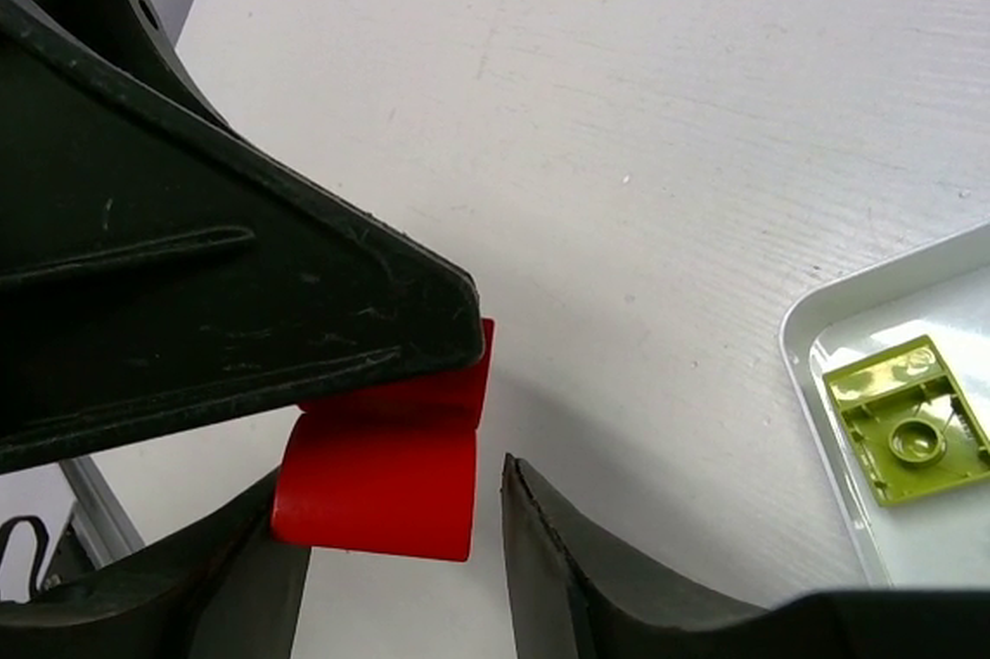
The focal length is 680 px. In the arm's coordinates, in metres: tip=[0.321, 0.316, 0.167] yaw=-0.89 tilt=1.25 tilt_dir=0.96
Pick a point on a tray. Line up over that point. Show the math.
Tray: pixel (926, 543)
Going straight down, the gripper lands at: (408, 474)
Gap right in the picture: about 0.083 m
Gap up in the picture: about -0.010 m
Picture right, in the arm's axes = (cos(yaw), sin(yaw)) = (cos(-0.89), sin(-0.89)) = (0.629, -0.777)
Picture up, in the arm's axes = (-sin(yaw), cos(yaw)) = (0.777, 0.629)
Move = gap right * picture right + gap up * picture up = 0.083 * (0.629, -0.777) + (-0.010) * (0.777, 0.629) = (0.044, -0.071) m
Goal = tip + move = (0.321, 0.316) + (0.044, -0.071) = (0.365, 0.245) m
Length of the move = sqrt(0.044^2 + (-0.071)^2) = 0.084 m
Lined up before the move (within 0.02 m)? 0.084 >= 0.02, so no
